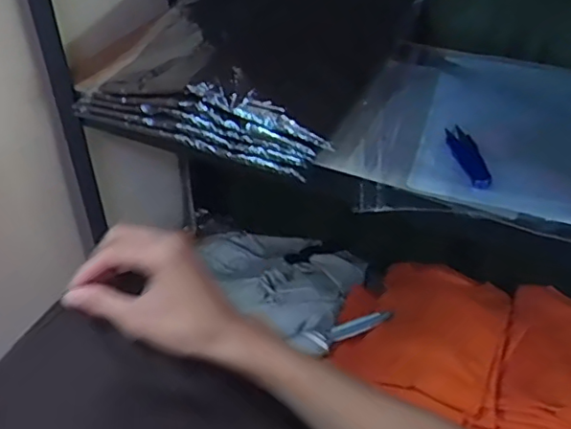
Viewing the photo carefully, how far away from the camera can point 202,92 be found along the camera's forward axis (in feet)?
1.861

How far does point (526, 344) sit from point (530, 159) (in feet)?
1.158

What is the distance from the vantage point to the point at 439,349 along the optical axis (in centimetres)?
87.8

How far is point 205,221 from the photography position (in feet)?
3.969

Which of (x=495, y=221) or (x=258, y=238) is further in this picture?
(x=258, y=238)

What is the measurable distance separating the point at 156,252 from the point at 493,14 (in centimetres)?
54.1

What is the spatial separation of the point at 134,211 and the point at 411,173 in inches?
25.73

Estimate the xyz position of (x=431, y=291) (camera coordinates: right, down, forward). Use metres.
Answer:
(0.242, 0.128, 0.972)

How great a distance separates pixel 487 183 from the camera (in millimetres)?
539

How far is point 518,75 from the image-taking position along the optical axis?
2.347ft

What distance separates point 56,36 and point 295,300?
56.4cm

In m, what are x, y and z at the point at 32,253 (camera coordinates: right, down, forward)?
(-0.356, 0.054, 0.824)

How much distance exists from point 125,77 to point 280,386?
1.272 feet

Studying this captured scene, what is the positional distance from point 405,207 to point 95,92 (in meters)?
0.351

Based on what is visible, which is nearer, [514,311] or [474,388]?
[474,388]

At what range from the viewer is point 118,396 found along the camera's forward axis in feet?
1.468

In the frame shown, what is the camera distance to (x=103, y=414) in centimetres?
44.5

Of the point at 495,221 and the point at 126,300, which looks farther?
the point at 495,221

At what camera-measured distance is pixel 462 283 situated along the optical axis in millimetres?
976

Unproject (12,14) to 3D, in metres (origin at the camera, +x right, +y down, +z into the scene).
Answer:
(-0.315, -0.231, 0.679)

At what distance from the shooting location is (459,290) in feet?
3.175

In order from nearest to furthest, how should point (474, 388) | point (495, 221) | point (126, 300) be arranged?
point (126, 300), point (495, 221), point (474, 388)

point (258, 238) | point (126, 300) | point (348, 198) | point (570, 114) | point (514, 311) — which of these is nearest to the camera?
point (126, 300)
